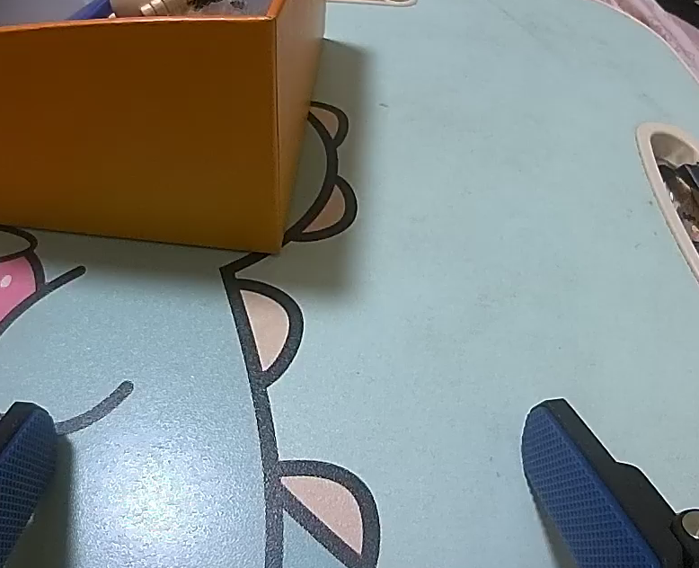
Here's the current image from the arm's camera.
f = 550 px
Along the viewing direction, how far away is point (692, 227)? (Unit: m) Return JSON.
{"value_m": 0.169}
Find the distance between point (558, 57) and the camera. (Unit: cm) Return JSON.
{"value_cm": 22.7}
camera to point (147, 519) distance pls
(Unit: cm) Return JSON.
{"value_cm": 10.0}
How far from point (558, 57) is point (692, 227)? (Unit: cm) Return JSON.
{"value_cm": 10.5}
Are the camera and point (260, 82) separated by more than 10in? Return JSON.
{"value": false}
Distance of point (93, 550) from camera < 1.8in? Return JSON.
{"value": false}
